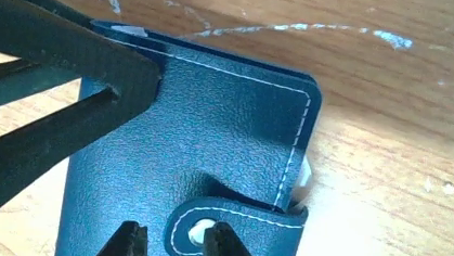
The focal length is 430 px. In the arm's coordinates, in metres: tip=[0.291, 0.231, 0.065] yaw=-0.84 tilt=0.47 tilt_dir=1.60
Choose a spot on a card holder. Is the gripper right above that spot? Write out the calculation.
Card holder: at (206, 129)
Going straight down, the gripper lands at: (223, 180)
Offset right in the picture ≈ -0.006 m
Offset up in the picture ≈ 0.016 m
Picture right, in the arm's axes = (cos(yaw), sin(yaw)) = (cos(-0.84), sin(-0.84)) = (0.667, -0.745)
Picture up, in the arm's axes = (-sin(yaw), cos(yaw)) = (0.745, 0.667)
Move = offset right * picture right + offset up * picture up = -0.006 * (0.667, -0.745) + 0.016 * (0.745, 0.667) = (0.008, 0.015) m
New position = tip + move = (0.291, 0.231) + (0.008, 0.015) = (0.299, 0.246) m
Length of the move = sqrt(0.008^2 + 0.015^2) = 0.017 m
Lined up (within 0.02 m)? 0.017 < 0.02, so yes
